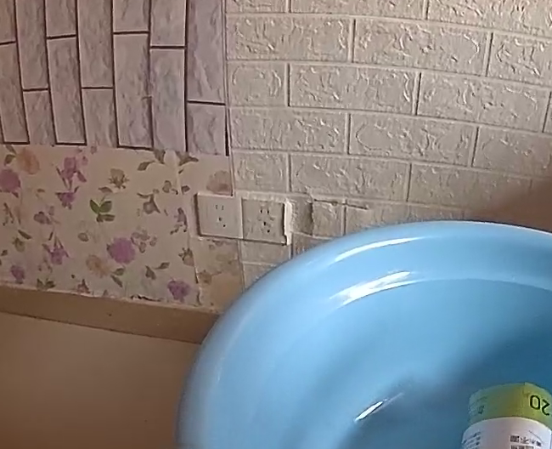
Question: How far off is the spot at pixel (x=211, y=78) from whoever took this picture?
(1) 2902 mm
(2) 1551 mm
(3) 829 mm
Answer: (3) 829 mm

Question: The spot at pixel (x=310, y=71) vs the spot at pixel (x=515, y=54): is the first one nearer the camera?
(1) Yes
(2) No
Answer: (2) No

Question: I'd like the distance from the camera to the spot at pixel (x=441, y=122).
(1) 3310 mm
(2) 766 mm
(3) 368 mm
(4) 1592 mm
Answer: (2) 766 mm

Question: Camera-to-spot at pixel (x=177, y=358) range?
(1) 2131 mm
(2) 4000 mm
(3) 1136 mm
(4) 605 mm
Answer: (3) 1136 mm

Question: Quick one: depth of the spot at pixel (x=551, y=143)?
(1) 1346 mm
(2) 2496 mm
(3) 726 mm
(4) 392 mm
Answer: (3) 726 mm

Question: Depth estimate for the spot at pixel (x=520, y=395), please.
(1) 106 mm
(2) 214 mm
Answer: (2) 214 mm

